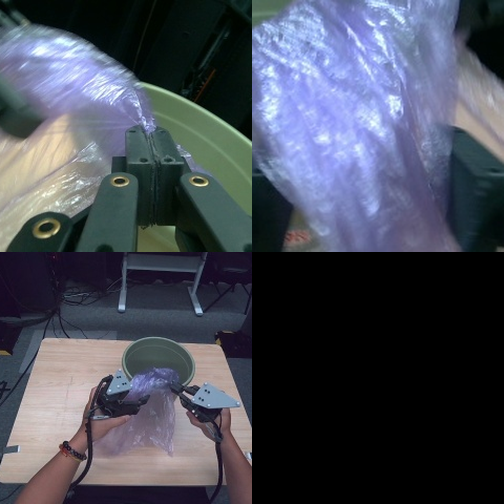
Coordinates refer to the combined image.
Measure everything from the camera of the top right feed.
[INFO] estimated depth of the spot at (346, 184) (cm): 7.9
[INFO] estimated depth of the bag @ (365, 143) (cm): 8.4
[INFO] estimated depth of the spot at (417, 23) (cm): 10.7
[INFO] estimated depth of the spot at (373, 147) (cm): 8.4
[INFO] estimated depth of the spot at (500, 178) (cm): 7.6
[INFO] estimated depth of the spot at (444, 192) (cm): 9.1
